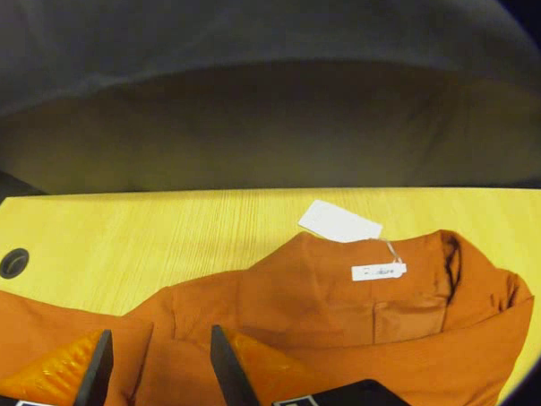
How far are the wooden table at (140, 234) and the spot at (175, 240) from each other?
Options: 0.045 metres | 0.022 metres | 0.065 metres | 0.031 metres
0.045 metres
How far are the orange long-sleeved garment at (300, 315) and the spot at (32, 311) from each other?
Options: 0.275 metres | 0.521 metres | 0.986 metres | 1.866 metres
0.275 metres
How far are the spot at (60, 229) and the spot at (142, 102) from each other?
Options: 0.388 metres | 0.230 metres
0.230 metres
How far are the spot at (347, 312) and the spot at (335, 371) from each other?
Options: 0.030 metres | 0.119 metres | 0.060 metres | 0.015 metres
0.060 metres
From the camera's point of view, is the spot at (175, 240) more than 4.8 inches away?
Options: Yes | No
Yes
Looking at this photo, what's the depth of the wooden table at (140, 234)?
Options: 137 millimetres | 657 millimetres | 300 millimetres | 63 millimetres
300 millimetres
